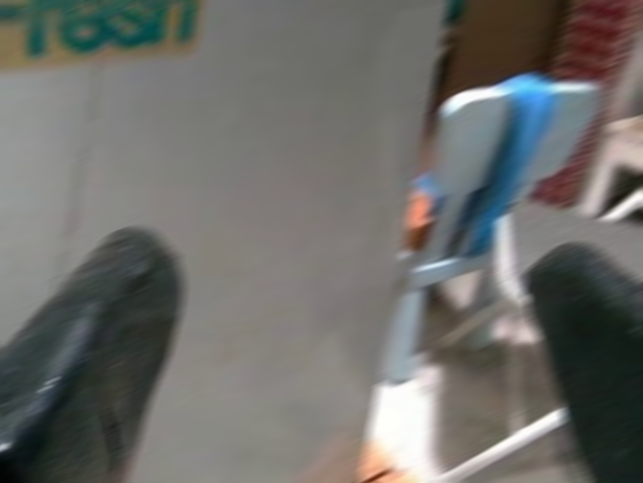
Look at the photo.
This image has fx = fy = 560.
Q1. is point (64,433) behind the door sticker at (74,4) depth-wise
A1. no

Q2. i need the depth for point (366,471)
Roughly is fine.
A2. 0.76 m

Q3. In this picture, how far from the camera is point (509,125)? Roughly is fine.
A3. 0.91 m

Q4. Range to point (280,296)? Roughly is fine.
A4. 0.42 m

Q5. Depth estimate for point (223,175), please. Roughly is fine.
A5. 0.32 m

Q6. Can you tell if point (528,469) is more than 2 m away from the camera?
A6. no

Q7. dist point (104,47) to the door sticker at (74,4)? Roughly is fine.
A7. 0.02 m

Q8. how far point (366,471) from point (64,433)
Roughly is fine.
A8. 0.77 m

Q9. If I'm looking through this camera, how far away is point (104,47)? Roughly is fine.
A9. 0.24 m

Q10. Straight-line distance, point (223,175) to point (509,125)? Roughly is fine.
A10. 0.70 m

